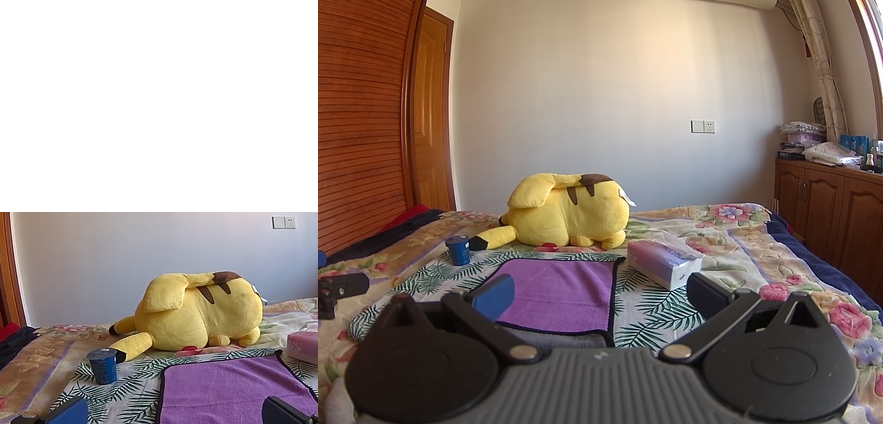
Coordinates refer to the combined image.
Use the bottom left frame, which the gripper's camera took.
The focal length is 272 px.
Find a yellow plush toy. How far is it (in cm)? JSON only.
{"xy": [200, 317], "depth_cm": 76.9}
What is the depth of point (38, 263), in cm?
170.5
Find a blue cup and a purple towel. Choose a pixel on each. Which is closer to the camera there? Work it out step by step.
Blue cup: pixel (102, 366), depth ≈ 56.2 cm
Purple towel: pixel (229, 393), depth ≈ 49.3 cm
Comparison: 49.3 < 56.2
Closer: purple towel
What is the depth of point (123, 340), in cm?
71.6
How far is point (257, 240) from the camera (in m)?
1.67
